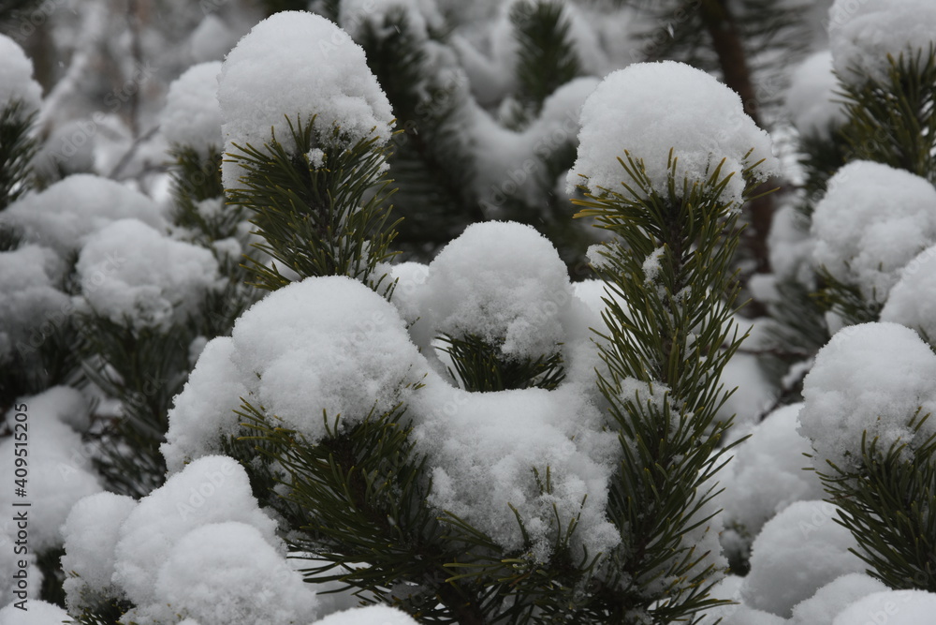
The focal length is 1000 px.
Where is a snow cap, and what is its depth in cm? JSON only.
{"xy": [665, 126], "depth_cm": 57.6}
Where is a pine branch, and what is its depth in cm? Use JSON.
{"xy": [317, 207], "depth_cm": 62.8}
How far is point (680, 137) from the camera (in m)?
0.574
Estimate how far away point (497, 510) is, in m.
0.571
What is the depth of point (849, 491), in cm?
61.8
